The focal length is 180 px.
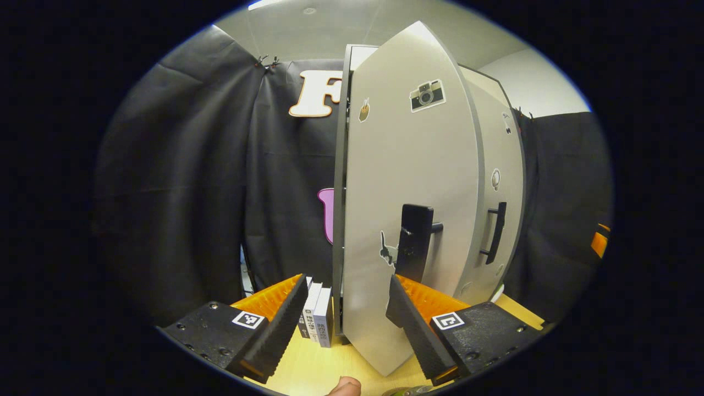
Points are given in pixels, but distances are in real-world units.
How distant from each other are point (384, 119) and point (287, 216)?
1.899ft

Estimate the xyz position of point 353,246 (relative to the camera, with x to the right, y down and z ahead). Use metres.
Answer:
(0.004, 0.091, 0.301)

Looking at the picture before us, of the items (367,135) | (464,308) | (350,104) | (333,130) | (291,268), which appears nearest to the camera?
(464,308)

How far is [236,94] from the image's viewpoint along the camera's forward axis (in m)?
0.43

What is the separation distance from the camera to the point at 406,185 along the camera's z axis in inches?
7.51

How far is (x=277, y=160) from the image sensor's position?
634mm

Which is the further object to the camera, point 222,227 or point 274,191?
point 274,191

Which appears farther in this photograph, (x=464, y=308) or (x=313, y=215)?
(x=313, y=215)

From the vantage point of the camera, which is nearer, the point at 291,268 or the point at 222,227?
the point at 222,227

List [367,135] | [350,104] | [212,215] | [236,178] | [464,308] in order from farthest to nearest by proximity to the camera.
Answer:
[236,178] > [212,215] > [350,104] > [367,135] > [464,308]

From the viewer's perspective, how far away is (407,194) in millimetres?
189

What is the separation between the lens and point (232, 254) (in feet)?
1.63

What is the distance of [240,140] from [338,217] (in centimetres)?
53.4

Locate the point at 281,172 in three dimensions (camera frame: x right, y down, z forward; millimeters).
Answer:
(-273, -125, 644)

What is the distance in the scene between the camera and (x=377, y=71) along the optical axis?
0.734 feet

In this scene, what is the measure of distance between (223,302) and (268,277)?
0.28 meters

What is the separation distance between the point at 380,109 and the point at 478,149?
169 mm

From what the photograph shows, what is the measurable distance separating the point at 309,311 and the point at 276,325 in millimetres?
414

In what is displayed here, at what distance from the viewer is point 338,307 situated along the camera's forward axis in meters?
0.35

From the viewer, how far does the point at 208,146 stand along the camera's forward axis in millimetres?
381

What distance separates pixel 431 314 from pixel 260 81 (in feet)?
3.25

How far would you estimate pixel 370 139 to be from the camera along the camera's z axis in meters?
0.25

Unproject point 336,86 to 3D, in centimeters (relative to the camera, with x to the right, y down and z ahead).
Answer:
(-6.1, -54.3, 58.7)
